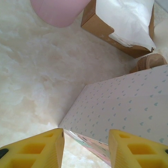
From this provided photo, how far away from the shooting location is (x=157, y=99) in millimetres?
132

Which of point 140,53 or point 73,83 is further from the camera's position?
point 140,53

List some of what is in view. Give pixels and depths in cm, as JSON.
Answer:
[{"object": "bag", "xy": [140, 105], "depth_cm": 14.3}]

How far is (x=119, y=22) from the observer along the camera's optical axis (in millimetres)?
346

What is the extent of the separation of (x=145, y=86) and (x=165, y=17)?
0.59m

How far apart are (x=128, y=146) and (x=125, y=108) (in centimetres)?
9.2

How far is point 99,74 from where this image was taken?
34.3 cm

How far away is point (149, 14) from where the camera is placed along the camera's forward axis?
0.41 m

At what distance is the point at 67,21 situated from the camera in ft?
0.95

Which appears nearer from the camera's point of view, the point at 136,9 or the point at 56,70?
the point at 56,70

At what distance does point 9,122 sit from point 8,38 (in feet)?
0.48

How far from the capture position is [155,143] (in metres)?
0.07

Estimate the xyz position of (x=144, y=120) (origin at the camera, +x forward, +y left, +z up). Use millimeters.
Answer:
(125, -56, -34)

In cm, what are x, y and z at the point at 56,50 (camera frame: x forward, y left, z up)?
(29.1, 5.9, 7.0)

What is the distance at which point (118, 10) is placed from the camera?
1.152ft

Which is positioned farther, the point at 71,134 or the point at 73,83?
the point at 73,83

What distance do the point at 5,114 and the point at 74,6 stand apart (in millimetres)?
220

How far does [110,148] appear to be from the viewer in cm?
8.7
